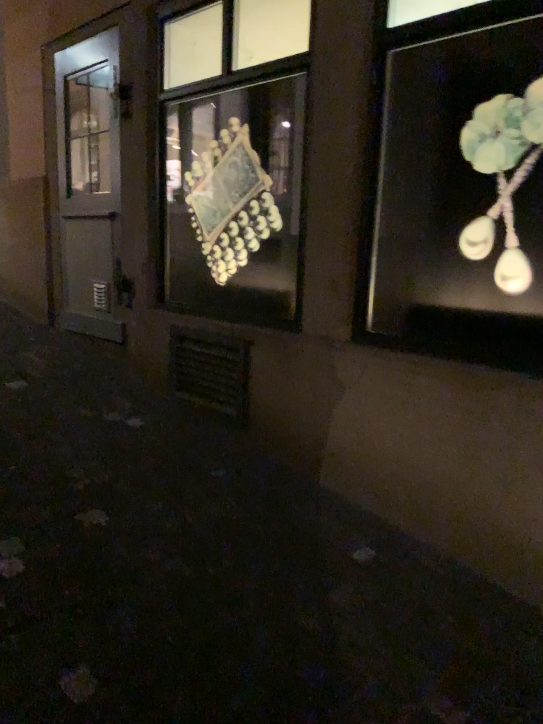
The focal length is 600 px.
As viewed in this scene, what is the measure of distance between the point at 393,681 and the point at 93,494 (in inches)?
52.6

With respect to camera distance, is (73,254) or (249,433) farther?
(73,254)

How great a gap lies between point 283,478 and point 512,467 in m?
1.05

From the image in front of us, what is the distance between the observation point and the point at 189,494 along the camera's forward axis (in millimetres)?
2479

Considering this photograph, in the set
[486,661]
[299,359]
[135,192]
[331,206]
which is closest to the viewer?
[486,661]

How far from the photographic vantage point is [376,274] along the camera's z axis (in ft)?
8.07

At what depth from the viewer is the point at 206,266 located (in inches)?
127

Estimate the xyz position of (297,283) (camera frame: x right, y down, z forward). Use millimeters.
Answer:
(121, -325, 2730)

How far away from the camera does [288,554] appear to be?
214 centimetres

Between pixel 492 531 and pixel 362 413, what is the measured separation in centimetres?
67

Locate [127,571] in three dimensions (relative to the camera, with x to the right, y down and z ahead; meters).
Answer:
(-0.47, 0.71, 1.95)

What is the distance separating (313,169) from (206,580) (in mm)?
1681

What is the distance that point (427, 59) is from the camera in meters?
2.22

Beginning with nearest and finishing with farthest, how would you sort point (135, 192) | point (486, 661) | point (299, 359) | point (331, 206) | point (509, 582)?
point (486, 661)
point (509, 582)
point (331, 206)
point (299, 359)
point (135, 192)

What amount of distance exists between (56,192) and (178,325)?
174 centimetres

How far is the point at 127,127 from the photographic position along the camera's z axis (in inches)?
146

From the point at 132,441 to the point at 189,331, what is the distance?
27.6 inches

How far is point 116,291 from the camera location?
3.96 m

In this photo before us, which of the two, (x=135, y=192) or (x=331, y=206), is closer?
(x=331, y=206)

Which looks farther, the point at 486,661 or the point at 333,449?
the point at 333,449

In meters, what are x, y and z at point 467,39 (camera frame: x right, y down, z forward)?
(0.70, -1.11, 2.12)

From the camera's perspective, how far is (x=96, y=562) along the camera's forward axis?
6.50 feet

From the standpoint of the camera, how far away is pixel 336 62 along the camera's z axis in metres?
2.44
